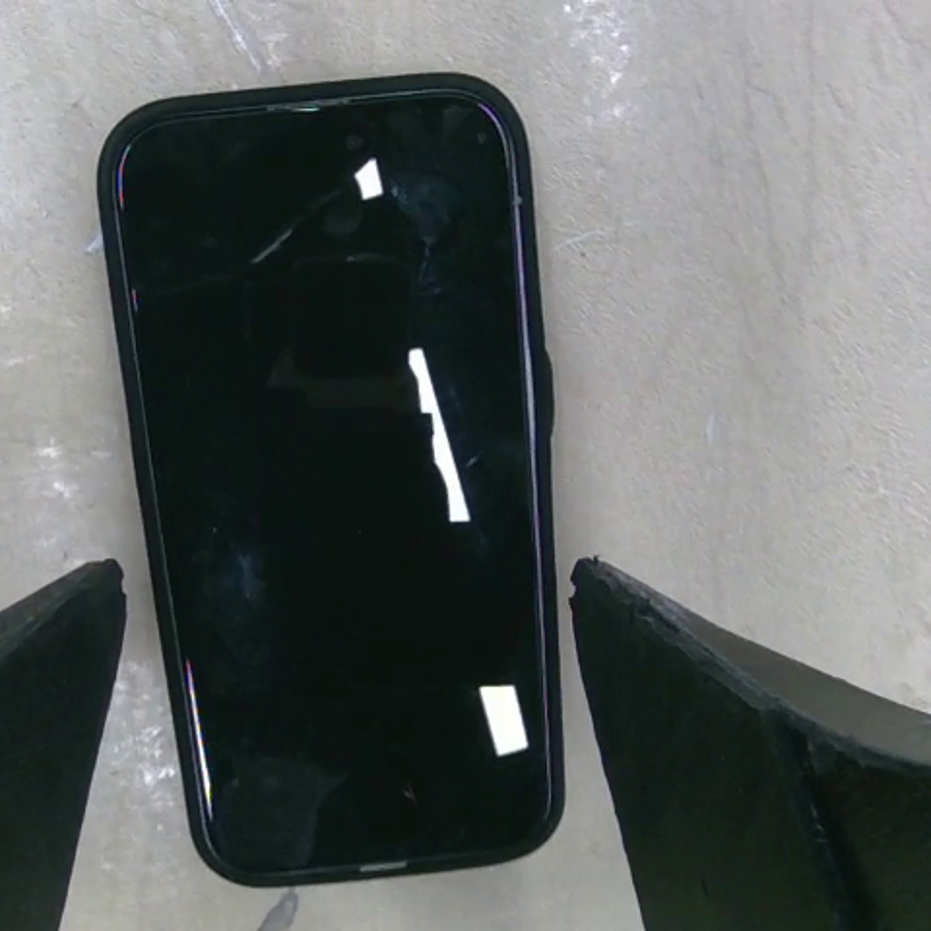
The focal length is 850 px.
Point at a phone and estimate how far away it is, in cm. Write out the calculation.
Pixel: (322, 243)
Edge pixels: (304, 87), (384, 873)
Size in the image = sqrt((384 - 304)^2 + (873 - 87)^2) = 790 px
Physical size: about 15.0 cm
Distance from the camera = focal length * physical size / size in the image = 850 * 15.0 / 790 = 16.1 cm
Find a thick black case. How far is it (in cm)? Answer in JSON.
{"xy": [311, 96], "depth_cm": 14.3}
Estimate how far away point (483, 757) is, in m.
0.167
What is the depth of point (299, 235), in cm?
14.7
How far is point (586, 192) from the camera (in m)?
0.159
